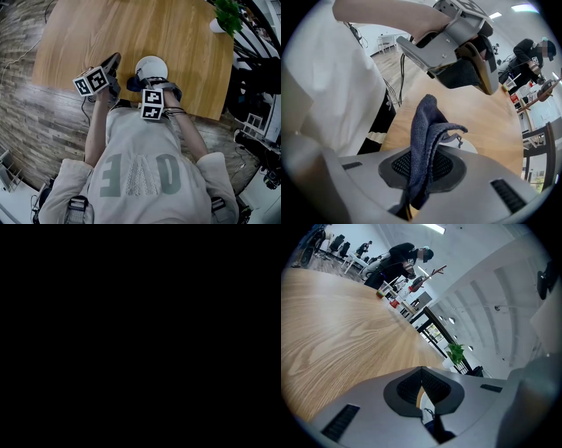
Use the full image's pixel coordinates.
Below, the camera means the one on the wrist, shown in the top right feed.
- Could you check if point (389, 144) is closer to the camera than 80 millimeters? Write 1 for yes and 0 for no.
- 0
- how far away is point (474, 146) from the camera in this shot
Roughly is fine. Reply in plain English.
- Roughly 135 millimeters from the viewpoint.
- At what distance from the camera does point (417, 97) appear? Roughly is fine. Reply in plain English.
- Point (417, 97) sits about 185 millimeters away.
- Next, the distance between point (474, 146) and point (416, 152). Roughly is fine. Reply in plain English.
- Best guess: 158 millimeters.
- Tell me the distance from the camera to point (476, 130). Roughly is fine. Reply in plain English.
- It's about 155 millimeters away.
